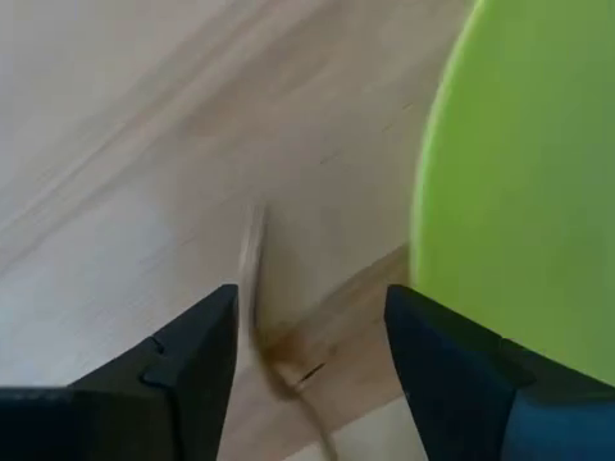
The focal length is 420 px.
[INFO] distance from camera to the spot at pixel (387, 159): 0.120 meters
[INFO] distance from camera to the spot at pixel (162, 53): 0.115 meters
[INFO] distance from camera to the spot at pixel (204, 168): 0.122 meters
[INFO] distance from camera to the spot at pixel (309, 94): 0.117 meters
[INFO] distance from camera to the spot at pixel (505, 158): 0.117 meters
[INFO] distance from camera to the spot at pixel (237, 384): 0.136 meters
